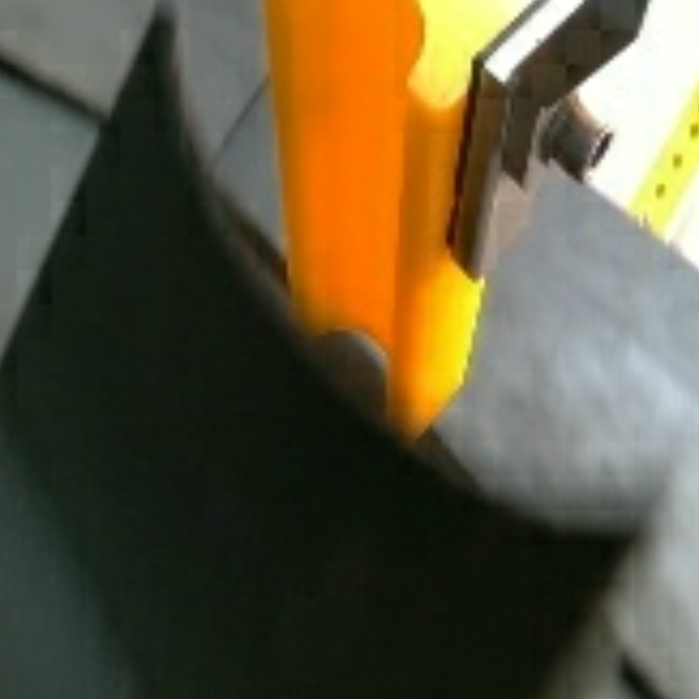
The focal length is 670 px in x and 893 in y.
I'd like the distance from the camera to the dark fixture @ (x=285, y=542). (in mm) The depth of the dark fixture @ (x=285, y=542) is 107 mm.
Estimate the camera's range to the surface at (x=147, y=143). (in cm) The surface at (x=147, y=143) is at a depth of 13.5 cm.
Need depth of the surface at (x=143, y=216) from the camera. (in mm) The camera sees the surface at (x=143, y=216) at a depth of 133 mm.
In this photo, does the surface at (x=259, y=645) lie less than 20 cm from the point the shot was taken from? Yes
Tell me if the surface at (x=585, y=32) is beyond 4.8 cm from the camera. Yes
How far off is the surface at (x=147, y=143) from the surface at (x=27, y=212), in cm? As the crow flies, the surface at (x=27, y=212) to the surface at (x=147, y=143) is 11.8 cm.
